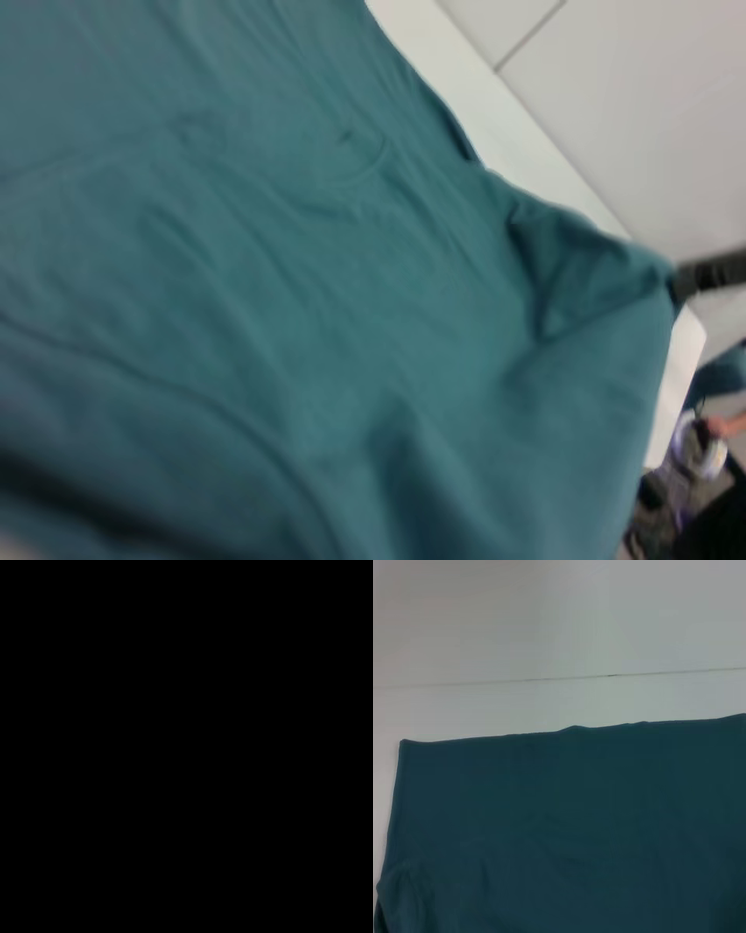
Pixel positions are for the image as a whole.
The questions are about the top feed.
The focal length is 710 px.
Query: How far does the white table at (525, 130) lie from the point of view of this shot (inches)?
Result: 32.1 inches
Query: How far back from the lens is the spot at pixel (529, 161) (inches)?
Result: 29.3 inches
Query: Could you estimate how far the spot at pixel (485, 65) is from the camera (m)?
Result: 0.874 meters
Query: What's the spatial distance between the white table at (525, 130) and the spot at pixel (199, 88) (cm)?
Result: 51.3 centimeters
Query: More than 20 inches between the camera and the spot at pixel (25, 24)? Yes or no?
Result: No
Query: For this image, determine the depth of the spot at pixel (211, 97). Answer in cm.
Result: 39.0 centimeters
